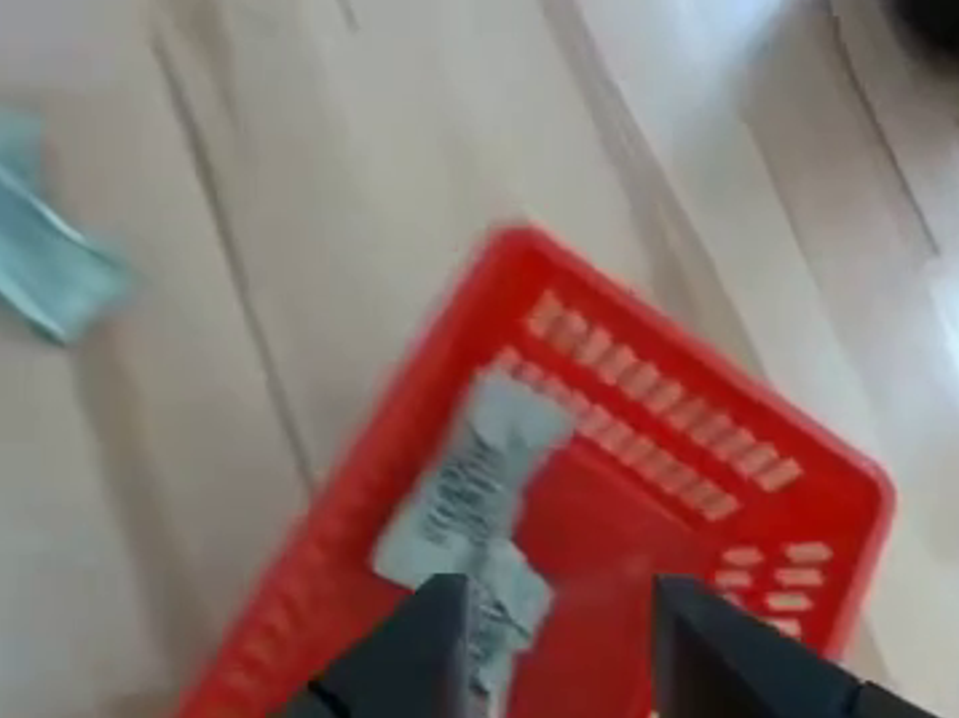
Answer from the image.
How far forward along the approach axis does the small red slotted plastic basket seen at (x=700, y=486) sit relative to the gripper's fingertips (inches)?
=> About 4.8 in.
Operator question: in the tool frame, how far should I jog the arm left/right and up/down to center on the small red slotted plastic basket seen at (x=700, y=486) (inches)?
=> Right: 1.7 in, then down: 1.2 in.
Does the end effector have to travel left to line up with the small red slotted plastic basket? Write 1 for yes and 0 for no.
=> 0
